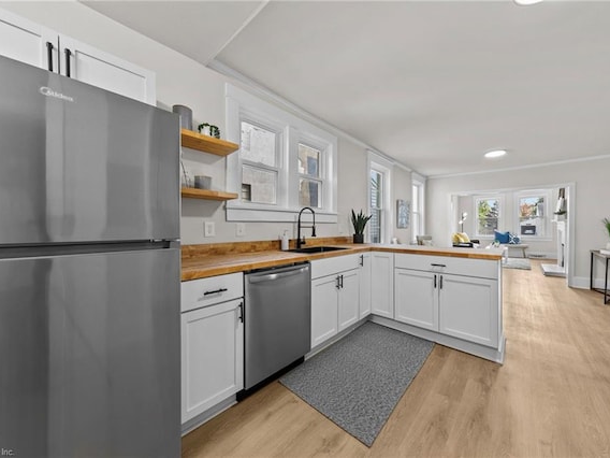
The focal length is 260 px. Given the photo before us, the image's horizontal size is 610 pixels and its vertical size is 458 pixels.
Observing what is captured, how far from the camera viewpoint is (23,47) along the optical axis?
126 centimetres

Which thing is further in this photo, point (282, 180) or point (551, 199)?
point (551, 199)

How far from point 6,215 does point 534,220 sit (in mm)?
11428

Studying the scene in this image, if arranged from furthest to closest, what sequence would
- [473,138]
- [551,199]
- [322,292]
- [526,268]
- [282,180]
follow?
[551,199]
[526,268]
[473,138]
[282,180]
[322,292]

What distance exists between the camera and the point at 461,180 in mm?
6427

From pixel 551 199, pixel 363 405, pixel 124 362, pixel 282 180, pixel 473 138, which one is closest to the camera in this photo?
pixel 124 362

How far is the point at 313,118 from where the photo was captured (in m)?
3.07

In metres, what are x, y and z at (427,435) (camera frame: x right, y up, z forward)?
(0.68, -1.14, 1.39)

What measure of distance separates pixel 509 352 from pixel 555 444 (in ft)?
3.62

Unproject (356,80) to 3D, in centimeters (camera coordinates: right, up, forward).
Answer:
(47, 134, 231)

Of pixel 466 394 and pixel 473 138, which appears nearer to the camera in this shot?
pixel 466 394

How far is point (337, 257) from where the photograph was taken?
2414mm

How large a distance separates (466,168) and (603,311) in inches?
141

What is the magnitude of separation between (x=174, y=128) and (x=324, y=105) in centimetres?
205

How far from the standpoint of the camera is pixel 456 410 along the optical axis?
61.5 inches

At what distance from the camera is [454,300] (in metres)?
2.28

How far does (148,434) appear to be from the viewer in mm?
1101

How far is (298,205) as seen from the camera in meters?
2.89

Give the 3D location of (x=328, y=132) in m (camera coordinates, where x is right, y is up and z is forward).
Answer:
(0.31, 1.23, 3.30)

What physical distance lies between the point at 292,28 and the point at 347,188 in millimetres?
2203

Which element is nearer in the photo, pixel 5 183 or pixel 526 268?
pixel 5 183

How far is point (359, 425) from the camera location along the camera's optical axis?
4.87ft

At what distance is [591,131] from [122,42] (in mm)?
5355
